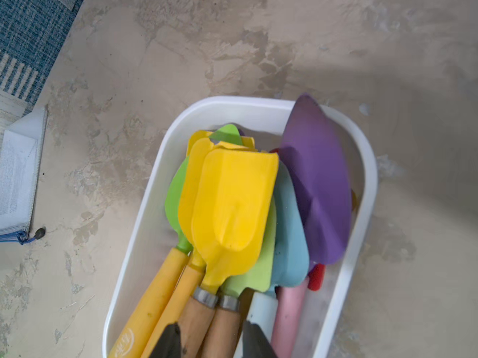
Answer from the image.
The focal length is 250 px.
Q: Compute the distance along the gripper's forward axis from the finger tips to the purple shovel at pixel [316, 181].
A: About 0.084 m.
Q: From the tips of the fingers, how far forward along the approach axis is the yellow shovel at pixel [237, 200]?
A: 0.098 m along the approach axis.
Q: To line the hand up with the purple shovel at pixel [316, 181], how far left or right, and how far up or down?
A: Approximately 0.067 m right and 0.028 m up.
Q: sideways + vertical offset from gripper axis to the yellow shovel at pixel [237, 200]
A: 0.019 m right and 0.008 m up to line up with the yellow shovel at pixel [237, 200].
